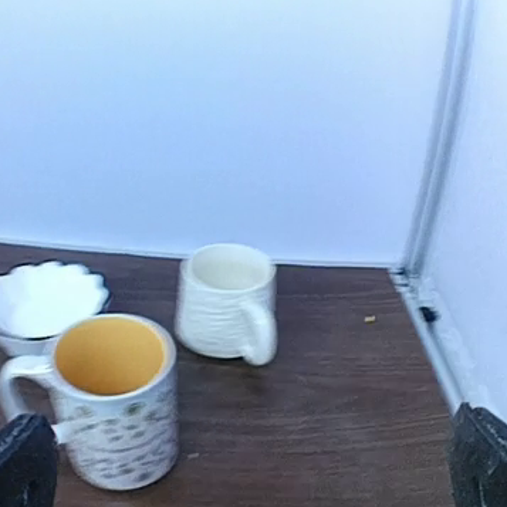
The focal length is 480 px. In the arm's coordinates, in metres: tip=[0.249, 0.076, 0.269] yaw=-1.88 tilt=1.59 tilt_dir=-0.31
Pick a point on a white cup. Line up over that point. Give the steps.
White cup: pixel (227, 266)
Where the gripper would land: below the picture
Gap right in the picture ≈ -0.012 m
Gap up in the picture ≈ 0.374 m
Picture right, in the arm's axes = (cos(yaw), sin(yaw)) = (cos(-1.88), sin(-1.88)) = (-0.304, -0.953)
Picture up, in the arm's axes = (-sin(yaw), cos(yaw)) = (0.953, -0.304)
Move = gap right × picture right + gap up × picture up = -0.012 × (-0.304, -0.953) + 0.374 × (0.953, -0.304) = (0.360, -0.102) m
Goal = tip + move = (0.249, 0.076) + (0.360, -0.102) = (0.609, -0.026) m
Distance to move = √(0.360² + (-0.102)²) = 0.374 m
Lined up already (within 0.02 m)? 0.374 ≥ 0.02, so no
